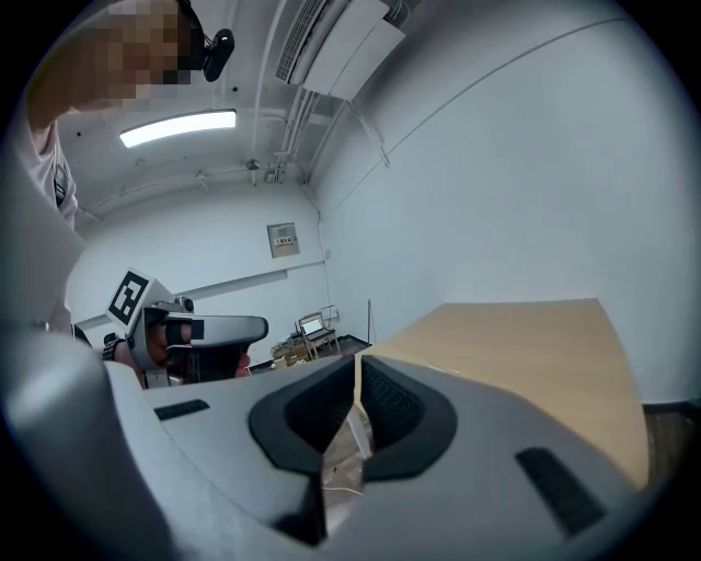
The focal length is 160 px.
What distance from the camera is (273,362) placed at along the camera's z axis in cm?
217.8

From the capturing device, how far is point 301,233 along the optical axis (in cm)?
267.4

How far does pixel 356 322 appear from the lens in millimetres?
2488

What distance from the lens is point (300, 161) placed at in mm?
2322

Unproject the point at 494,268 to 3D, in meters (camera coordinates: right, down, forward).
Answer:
(0.842, -0.046, 0.823)

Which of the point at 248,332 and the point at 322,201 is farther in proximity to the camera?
the point at 322,201

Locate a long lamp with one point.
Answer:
[176,127]

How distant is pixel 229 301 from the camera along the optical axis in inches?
83.78

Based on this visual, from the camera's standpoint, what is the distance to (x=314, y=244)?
2.768 m

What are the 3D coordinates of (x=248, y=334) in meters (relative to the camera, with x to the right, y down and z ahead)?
(-0.102, 0.056, 0.138)

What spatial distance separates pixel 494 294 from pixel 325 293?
241.5cm

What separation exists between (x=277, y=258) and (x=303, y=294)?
72.1 cm

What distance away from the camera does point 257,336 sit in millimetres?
146

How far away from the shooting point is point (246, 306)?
2.250m

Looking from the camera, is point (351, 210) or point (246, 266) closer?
point (351, 210)

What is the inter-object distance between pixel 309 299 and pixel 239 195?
81.92 inches

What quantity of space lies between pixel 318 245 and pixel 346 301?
3.536 ft
